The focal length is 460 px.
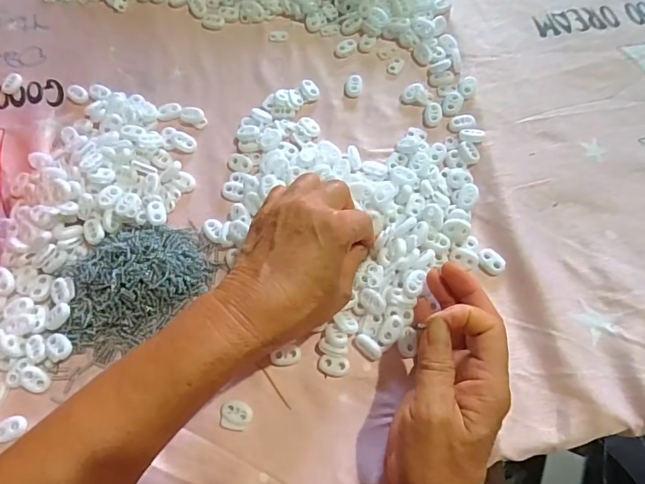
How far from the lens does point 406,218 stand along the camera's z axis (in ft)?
1.202

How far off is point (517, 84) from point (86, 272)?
0.408 meters

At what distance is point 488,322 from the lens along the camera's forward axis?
11.16 inches

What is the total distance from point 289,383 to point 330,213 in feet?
0.438

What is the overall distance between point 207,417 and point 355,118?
28.1 centimetres

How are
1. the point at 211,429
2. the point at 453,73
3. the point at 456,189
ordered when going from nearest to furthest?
the point at 211,429
the point at 456,189
the point at 453,73

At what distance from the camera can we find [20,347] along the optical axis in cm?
34.0

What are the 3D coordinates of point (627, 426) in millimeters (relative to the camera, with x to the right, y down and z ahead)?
(212, 129, 320)

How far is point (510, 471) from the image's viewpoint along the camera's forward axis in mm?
620

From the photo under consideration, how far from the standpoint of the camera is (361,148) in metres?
0.408

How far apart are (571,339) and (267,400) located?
227 millimetres

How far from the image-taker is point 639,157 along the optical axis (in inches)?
15.64

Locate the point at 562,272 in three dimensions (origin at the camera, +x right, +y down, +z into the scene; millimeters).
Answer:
(189, 24, 361)

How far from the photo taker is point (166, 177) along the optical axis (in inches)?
15.52

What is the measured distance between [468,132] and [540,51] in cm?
12.5

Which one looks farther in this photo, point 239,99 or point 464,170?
point 239,99

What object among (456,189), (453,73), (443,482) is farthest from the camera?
(453,73)

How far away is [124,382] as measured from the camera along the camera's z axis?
245mm

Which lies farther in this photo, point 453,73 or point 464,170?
point 453,73

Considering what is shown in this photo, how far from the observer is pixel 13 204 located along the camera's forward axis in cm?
39.5

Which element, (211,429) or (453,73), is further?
(453,73)

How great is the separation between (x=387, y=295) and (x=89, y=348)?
0.750 ft

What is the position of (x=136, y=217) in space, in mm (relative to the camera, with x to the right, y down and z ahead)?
(-153, -20, 378)
